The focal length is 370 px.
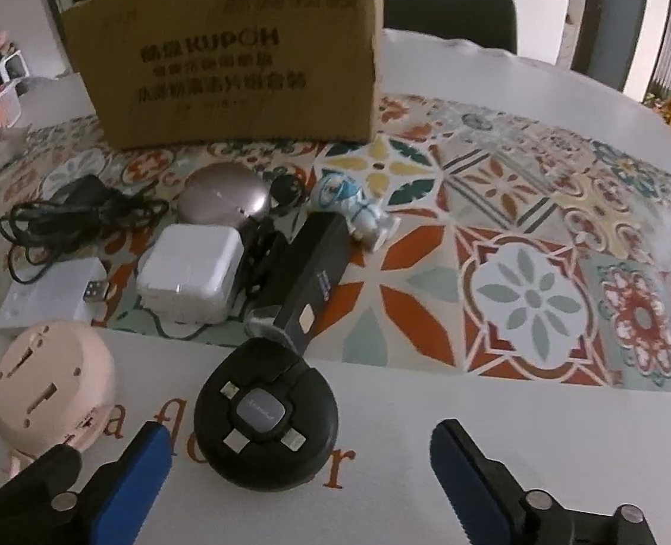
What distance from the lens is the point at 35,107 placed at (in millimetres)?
464

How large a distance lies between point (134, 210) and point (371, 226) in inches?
5.84

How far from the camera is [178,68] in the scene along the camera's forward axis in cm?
21.0

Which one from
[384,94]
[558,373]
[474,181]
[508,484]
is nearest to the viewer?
[508,484]

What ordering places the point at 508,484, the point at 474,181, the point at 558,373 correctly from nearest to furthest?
the point at 508,484
the point at 558,373
the point at 474,181

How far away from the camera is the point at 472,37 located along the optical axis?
61.3 cm

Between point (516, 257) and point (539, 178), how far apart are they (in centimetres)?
10.4

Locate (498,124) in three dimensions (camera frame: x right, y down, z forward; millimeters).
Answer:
(157, -145, 308)

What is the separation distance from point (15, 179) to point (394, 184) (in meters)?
0.407

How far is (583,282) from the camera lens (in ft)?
0.624

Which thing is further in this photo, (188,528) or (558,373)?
(558,373)

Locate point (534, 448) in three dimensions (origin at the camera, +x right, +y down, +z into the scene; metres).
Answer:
(0.091, 0.074, 0.132)

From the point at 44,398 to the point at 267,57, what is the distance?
22.7cm

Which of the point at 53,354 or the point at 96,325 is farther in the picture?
the point at 96,325

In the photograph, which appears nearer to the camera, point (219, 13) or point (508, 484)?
point (508, 484)

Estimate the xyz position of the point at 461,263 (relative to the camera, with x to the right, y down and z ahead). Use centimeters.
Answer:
(7.0, -0.6, 19.6)

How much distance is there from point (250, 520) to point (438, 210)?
7.75 inches

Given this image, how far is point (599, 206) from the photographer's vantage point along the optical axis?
0.790ft

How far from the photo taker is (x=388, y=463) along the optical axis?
0.430 feet

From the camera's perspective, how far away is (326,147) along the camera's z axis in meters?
0.267

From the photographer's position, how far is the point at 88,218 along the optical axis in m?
0.186

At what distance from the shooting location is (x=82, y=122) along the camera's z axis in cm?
35.5

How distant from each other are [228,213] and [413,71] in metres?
0.334
